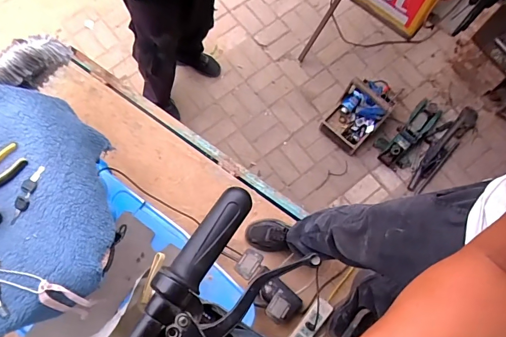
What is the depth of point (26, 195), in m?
0.726
